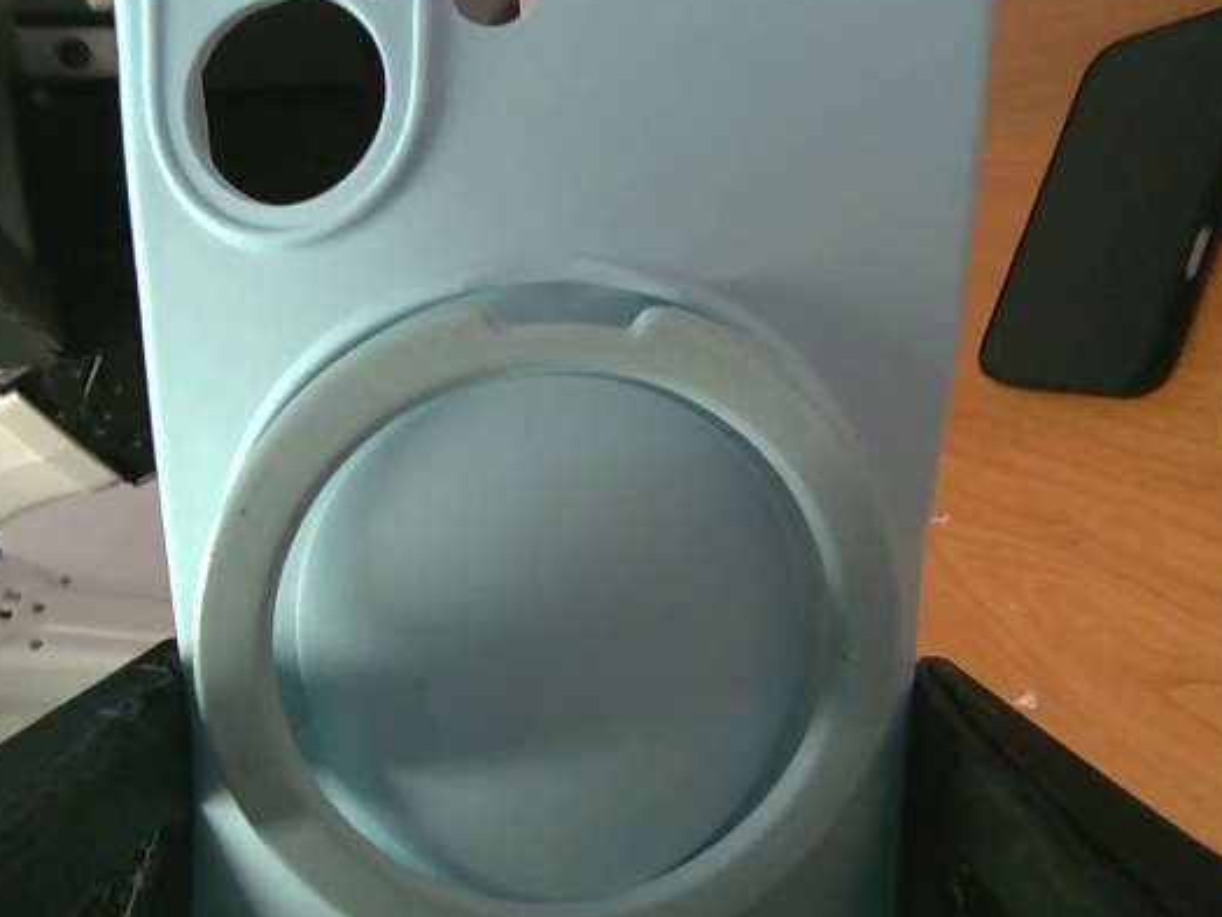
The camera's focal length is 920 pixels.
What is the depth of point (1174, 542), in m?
0.280
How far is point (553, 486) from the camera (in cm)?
8.4
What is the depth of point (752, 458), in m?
0.083
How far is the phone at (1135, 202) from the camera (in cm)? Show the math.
True size ≈ 15.0 cm
Edge pixels: (1065, 391), (1205, 15)
Apparent size = √((1205 − 1065)² + (391 − 15)²) = 401 px
Distance = focal length × true size ÷ apparent size = 920 × 15.0 ÷ 401 = 34.4 cm
